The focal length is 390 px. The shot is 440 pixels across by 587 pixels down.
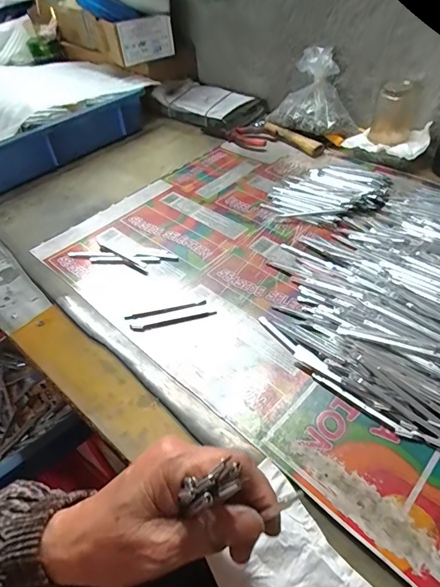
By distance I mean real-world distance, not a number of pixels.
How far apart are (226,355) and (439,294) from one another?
206 mm

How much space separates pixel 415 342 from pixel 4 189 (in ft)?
2.12

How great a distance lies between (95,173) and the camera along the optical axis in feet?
2.20

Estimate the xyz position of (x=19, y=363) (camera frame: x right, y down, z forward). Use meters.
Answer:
(-0.308, 0.108, 0.594)

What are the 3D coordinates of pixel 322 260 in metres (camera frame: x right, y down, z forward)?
(0.119, -0.038, 0.450)

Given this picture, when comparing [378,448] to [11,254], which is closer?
[378,448]

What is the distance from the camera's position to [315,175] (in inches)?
21.99

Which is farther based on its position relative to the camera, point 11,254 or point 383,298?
point 11,254

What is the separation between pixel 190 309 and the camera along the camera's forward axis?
0.42 m

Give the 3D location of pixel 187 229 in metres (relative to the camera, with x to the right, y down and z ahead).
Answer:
(-0.044, -0.088, 0.530)

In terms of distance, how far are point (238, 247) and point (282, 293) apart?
0.10 m

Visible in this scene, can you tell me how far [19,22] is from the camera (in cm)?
86.4

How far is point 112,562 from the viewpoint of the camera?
0.645 feet

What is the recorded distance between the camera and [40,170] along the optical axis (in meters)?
0.66

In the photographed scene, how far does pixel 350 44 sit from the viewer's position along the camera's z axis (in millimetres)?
603

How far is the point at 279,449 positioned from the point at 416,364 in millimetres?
138

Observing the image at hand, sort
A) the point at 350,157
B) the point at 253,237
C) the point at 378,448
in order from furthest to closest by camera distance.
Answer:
the point at 350,157 > the point at 253,237 > the point at 378,448

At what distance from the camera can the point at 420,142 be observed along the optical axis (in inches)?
22.40

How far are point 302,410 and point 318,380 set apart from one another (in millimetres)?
34

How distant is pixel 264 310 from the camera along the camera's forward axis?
1.363 ft

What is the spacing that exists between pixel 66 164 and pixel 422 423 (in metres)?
0.66

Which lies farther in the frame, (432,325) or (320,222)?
(320,222)

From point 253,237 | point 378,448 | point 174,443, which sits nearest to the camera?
point 174,443
